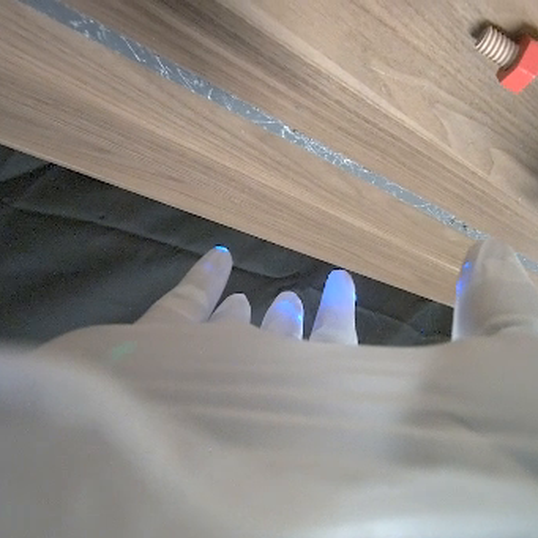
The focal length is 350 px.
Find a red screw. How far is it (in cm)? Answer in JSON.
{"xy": [518, 56], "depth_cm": 18.9}
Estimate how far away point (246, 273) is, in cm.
56.3
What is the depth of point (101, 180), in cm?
45.1
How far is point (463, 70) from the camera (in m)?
0.219
